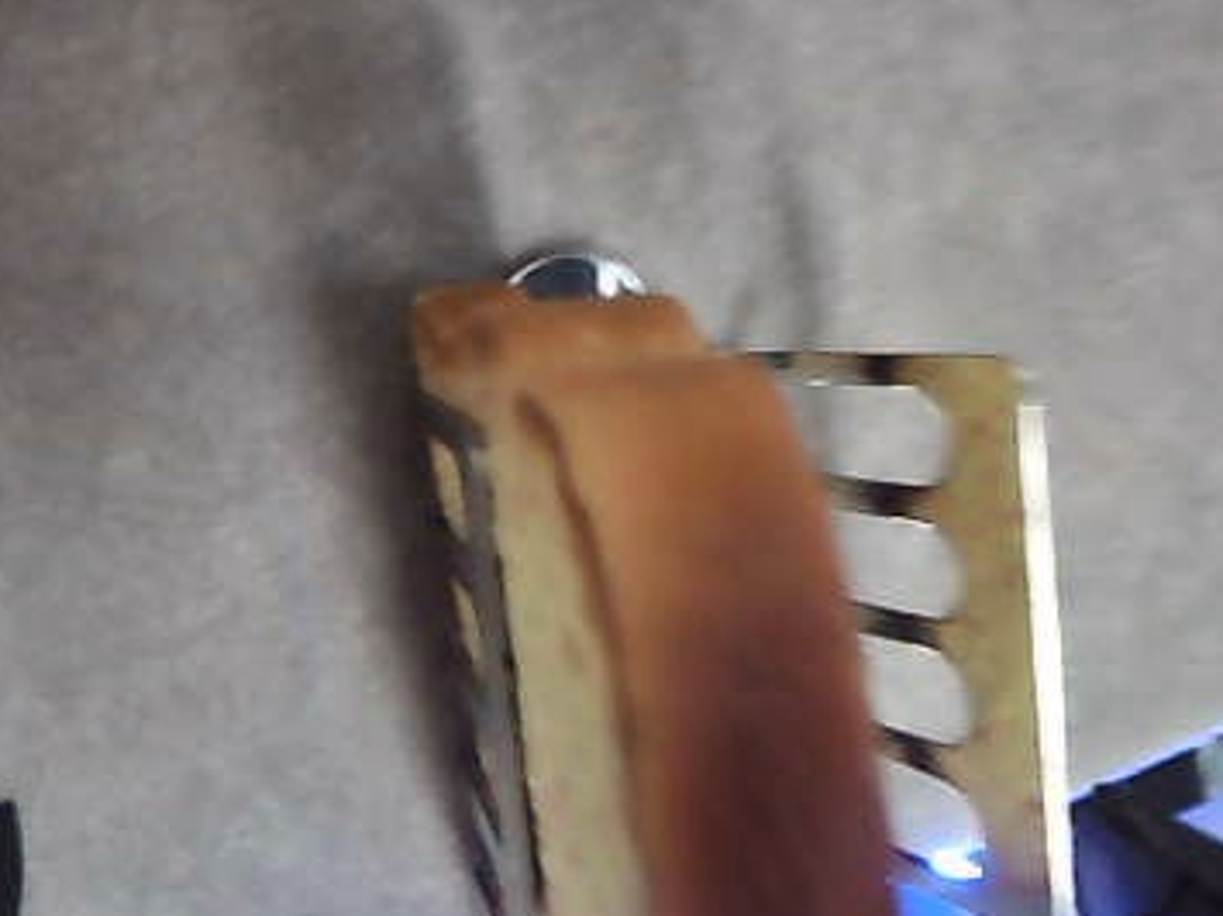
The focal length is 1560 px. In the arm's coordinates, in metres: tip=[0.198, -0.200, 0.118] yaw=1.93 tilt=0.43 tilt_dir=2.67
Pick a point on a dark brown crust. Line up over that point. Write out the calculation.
Dark brown crust: at (714, 735)
Spot straight below the gripper: (552, 844)
Gap right in the image ≈ 0.002 m
Gap up in the image ≈ 0.015 m
Image right, in the arm's axes = (cos(yaw), sin(yaw)) = (cos(1.93), sin(1.93)) = (-0.352, 0.936)
Image up, in the arm's axes = (-sin(yaw), cos(yaw)) = (-0.936, -0.352)
Move = gap right × image right + gap up × image up = 0.002 × (-0.352, 0.936) + 0.015 × (-0.936, -0.352) = (-0.015, -0.003) m
New position = tip + move = (0.198, -0.200) + (-0.015, -0.003) = (0.183, -0.203) m
Distance to move = √((-0.015)² + (-0.003)²) = 0.015 m
Lined up before moving (within 0.02 m)? 0.015 < 0.02, so yes
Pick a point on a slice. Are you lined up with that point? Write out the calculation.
Slice: at (701, 841)
Spot straight below the gripper: (552, 844)
Gap right in the image ≈ 0.000 m
Gap up in the image ≈ 0.009 m
Image right, in the arm's axes = (cos(yaw), sin(yaw)) = (cos(1.93), sin(1.93)) = (-0.352, 0.936)
Image up, in the arm's axes = (-sin(yaw), cos(yaw)) = (-0.936, -0.352)
Move = gap right × image right + gap up × image up = 0.000 × (-0.352, 0.936) + 0.009 × (-0.936, -0.352) = (-0.008, -0.003) m
New position = tip + move = (0.198, -0.200) + (-0.008, -0.003) = (0.190, -0.203) m
Distance to move = √((-0.008)² + (-0.003)²) = 0.009 m
Lined up (within 0.02 m)? 0.009 < 0.02, so yes
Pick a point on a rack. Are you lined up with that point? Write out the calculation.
Rack: at (949, 607)
Spot straight below the gripper: (552, 844)
Gap right in the image ≈ 0.087 m
Gap up in the image ≈ 0.008 m
Image right, in the arm's axes = (cos(yaw), sin(yaw)) = (cos(1.93), sin(1.93)) = (-0.352, 0.936)
Image up, in the arm's axes = (-sin(yaw), cos(yaw)) = (-0.936, -0.352)
Move = gap right × image right + gap up × image up = 0.087 × (-0.352, 0.936) + 0.008 × (-0.936, -0.352) = (-0.038, 0.079) m
New position = tip + move = (0.198, -0.200) + (-0.038, 0.079) = (0.160, -0.121) m
Distance to move = √((-0.038)² + 0.079²) = 0.088 m
Lined up (within 0.02 m)? 0.088 ≥ 0.02, so no
